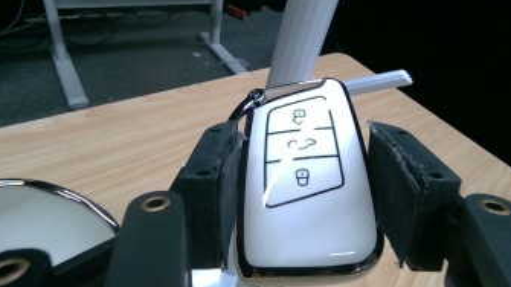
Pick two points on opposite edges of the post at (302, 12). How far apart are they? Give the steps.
Physical size ≈ 1.9 cm
Edge pixels: (286, 7), (330, 23)
Apparent size = √((330 − 286)² + (23 − 7)²) = 47 px
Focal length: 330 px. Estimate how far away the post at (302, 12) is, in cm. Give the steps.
Depth = focal length × physical size ÷ apparent size = 330 × 1.9 ÷ 47 = 13.3 cm
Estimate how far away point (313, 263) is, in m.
0.082
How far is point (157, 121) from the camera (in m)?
0.403
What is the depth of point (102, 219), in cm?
20.3
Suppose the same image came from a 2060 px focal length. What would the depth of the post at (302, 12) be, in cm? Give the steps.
Depth = focal length × physical size ÷ apparent size = 2060 × 1.9 ÷ 47 = 83.3 cm
